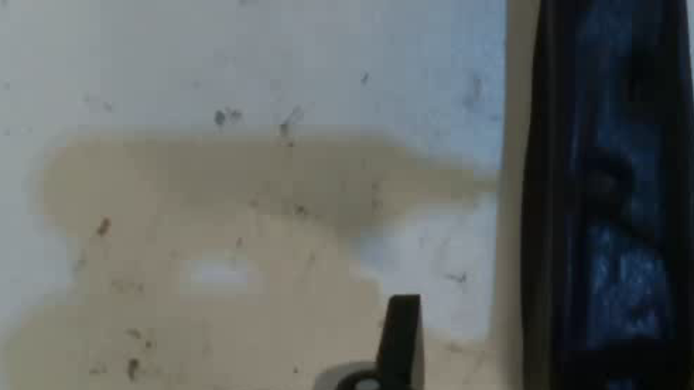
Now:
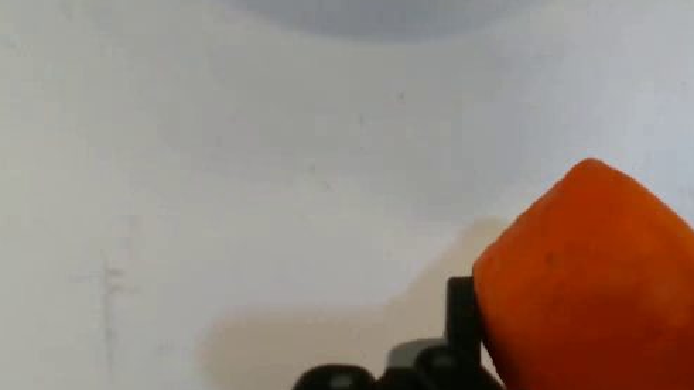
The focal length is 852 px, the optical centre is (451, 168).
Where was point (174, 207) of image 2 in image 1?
out of view
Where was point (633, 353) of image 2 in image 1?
out of view
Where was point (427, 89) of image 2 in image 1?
out of view
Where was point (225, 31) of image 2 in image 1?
out of view
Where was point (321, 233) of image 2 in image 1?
out of view
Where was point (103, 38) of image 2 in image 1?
out of view
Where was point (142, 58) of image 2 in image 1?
out of view
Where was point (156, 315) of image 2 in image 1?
out of view
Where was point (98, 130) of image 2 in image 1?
out of view
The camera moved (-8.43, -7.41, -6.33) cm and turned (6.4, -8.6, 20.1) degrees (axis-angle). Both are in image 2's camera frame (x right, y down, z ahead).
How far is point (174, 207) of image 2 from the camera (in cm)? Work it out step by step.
In image 1: out of view, so can't triangulate
Estimated depth ≈ 30.9 cm
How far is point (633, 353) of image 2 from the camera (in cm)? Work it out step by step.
In image 1: out of view, so can't triangulate
Estimated depth ≈ 15.6 cm
